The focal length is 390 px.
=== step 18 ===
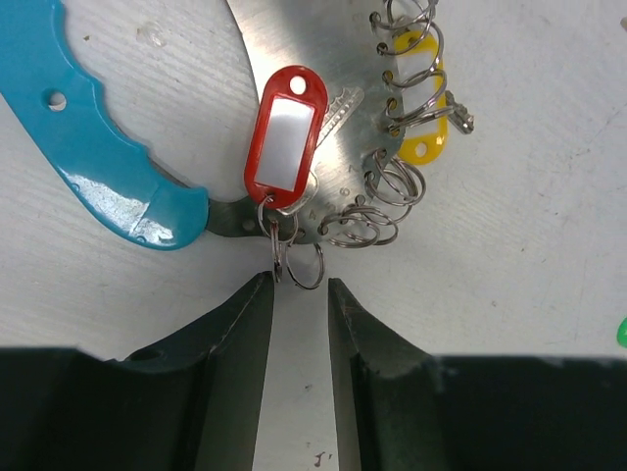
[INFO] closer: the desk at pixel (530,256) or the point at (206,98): The point at (206,98)
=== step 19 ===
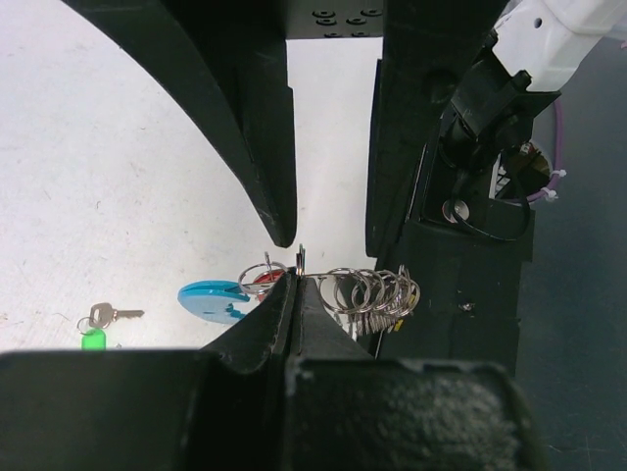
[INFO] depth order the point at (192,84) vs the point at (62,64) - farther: The point at (62,64)
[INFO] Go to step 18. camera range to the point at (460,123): 6.1 inches
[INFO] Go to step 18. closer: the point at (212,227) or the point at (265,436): The point at (212,227)
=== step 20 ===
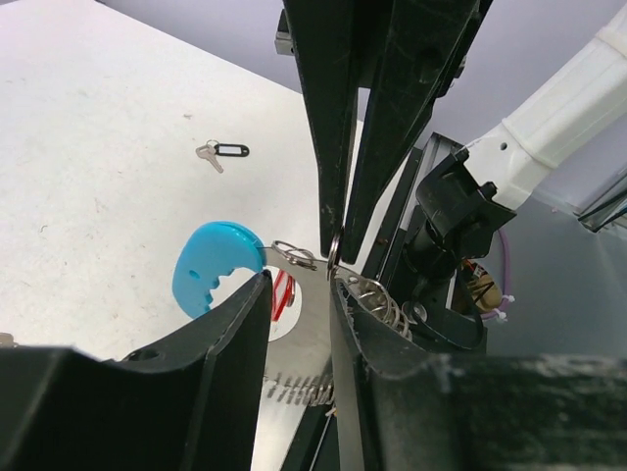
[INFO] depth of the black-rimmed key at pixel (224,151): 20.7 inches
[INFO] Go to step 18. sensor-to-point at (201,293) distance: 5.9 inches
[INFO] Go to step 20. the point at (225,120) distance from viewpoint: 22.4 inches
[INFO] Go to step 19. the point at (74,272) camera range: 15.8 inches
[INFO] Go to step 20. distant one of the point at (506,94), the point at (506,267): The point at (506,94)
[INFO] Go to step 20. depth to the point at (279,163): 21.2 inches
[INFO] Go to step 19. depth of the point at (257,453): 2.4 inches
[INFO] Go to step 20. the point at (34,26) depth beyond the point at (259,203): 4.8 inches
